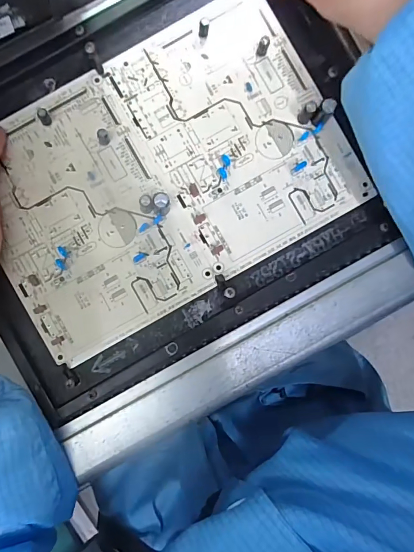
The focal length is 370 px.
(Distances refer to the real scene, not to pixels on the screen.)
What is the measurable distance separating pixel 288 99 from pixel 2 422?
12.46 inches

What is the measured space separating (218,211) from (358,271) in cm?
11.9

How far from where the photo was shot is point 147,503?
42.7cm

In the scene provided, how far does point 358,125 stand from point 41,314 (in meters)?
0.267

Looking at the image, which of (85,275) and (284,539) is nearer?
(284,539)

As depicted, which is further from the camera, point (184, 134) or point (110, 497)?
point (110, 497)

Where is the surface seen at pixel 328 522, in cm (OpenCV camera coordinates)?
(6.7, 13.9, 20.3)

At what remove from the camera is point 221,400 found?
27.6 cm

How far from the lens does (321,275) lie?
0.309 metres

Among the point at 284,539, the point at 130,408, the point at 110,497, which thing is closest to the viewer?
the point at 284,539

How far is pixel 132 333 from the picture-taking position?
0.283 meters

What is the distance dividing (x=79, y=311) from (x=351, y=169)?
24.4 cm

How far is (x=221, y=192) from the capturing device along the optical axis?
304mm

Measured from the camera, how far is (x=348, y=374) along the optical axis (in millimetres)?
451

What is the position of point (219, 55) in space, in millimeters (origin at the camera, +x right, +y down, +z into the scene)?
(7, -175, 317)

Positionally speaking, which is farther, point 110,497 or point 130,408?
point 110,497

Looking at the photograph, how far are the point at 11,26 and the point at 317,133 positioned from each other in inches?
9.16

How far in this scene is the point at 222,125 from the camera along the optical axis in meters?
0.311

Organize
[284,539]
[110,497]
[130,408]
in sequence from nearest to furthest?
1. [284,539]
2. [130,408]
3. [110,497]

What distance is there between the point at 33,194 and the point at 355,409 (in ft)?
1.288

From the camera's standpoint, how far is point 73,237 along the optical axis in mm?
286

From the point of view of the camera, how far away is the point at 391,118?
0.260 m

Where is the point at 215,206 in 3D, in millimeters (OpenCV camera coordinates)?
(5, -54, 303)
